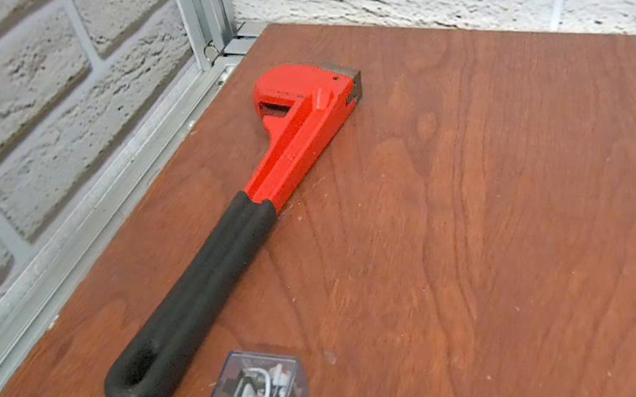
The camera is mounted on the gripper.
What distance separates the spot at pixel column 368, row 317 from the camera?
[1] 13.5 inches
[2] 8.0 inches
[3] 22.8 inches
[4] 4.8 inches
2

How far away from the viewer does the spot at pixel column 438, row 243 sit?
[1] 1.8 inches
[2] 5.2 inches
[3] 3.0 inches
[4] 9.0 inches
4

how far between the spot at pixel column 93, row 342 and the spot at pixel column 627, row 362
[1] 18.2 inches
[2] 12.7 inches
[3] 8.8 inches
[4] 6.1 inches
3

